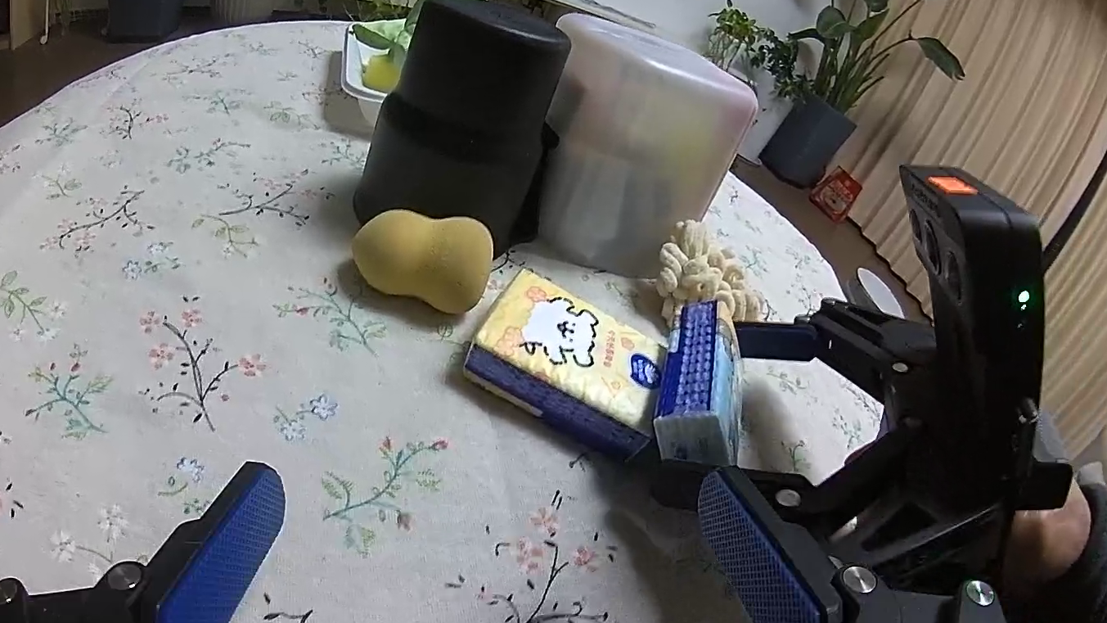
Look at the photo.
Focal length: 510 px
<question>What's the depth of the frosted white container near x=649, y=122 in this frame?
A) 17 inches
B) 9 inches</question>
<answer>B</answer>
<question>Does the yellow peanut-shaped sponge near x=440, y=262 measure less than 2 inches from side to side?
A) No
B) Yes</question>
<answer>B</answer>
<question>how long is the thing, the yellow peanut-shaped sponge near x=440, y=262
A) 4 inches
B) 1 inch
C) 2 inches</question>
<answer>C</answer>
